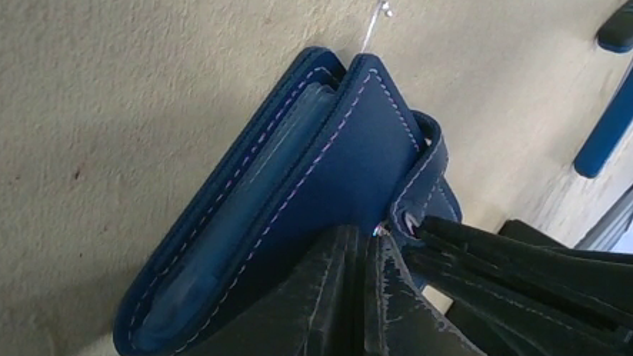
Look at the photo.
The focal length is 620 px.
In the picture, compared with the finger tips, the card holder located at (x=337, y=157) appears higher.
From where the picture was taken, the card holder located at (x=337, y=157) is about 14 centimeters away.
